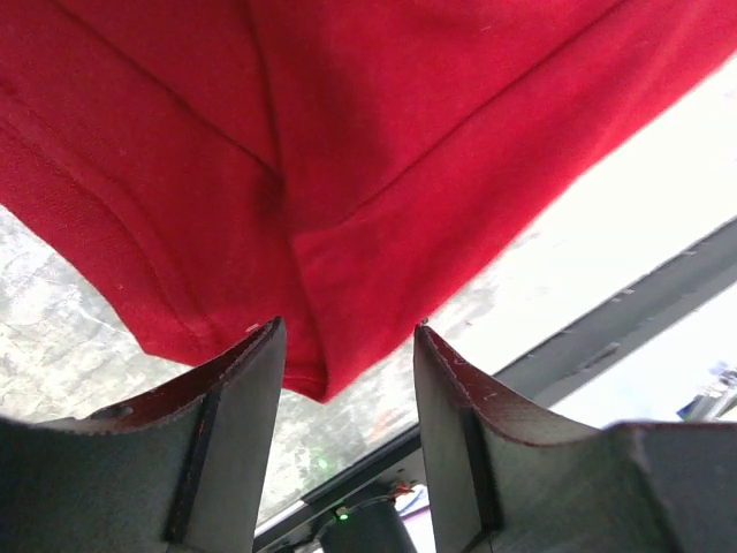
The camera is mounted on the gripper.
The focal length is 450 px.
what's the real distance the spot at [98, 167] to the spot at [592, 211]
About 222 mm.
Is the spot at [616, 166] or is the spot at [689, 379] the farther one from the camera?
The spot at [689, 379].
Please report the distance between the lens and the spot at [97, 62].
About 100 mm.
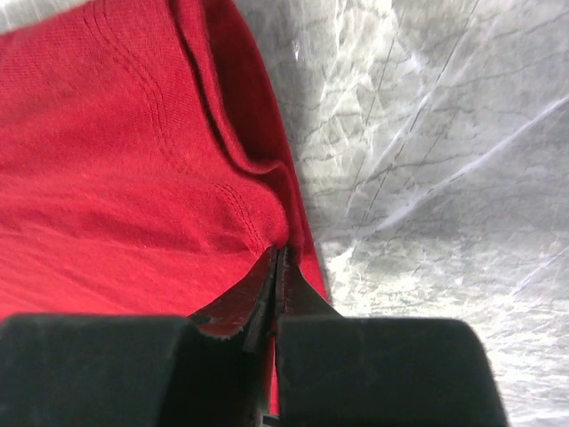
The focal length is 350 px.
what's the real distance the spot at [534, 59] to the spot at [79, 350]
About 104 mm.
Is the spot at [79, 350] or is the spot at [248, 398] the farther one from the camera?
The spot at [248, 398].
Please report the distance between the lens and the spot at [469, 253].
About 134 mm.
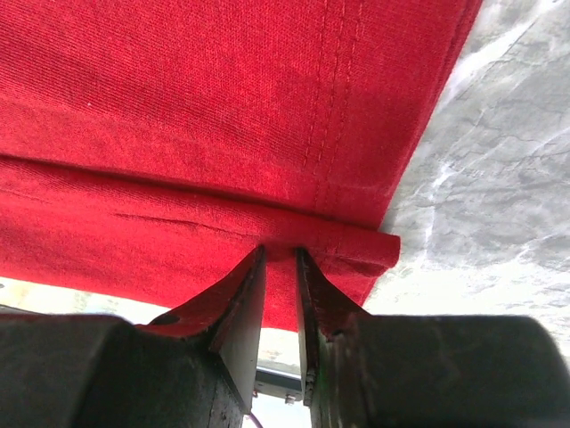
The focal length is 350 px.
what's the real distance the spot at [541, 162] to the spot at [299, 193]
About 69 mm.
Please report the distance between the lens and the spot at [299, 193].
About 117 mm.
